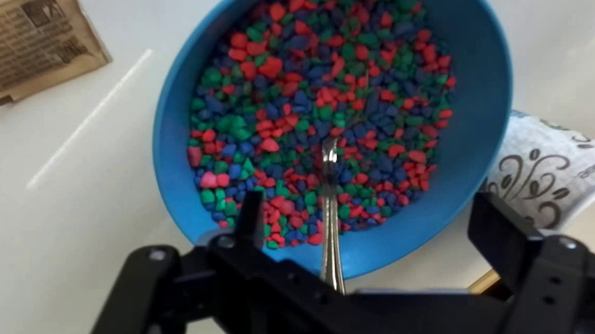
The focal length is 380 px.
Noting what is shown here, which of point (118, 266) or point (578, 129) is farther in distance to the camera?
point (578, 129)

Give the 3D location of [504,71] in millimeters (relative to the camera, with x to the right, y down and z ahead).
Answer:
(98, -46, 184)

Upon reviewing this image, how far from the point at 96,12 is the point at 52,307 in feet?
0.694

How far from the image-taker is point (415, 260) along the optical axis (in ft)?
1.146

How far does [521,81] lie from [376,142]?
14.0cm

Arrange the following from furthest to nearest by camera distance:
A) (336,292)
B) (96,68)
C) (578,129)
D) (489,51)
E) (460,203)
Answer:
(578,129) → (460,203) → (96,68) → (489,51) → (336,292)

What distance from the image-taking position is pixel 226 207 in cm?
20.5

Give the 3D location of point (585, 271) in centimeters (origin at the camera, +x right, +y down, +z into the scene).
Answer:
(7.5, 2.7, 10.1)

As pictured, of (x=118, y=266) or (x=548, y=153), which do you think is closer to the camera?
(x=548, y=153)

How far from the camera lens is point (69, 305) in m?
0.278

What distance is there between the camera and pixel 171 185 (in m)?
0.177

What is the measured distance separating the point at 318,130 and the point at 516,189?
11.3cm

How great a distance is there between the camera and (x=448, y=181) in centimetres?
23.2

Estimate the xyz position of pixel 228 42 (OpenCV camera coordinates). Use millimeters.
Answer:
(-31, -57, 173)

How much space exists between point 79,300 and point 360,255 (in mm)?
206

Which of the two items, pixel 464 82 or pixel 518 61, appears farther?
pixel 518 61

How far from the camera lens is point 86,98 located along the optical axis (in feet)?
0.692

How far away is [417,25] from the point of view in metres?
0.189

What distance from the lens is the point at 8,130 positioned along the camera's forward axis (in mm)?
208

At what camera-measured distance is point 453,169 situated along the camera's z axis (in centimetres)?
23.0

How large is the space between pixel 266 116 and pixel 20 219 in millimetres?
171

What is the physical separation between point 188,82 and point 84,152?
0.099 meters

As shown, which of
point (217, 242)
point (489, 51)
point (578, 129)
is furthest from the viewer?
point (578, 129)
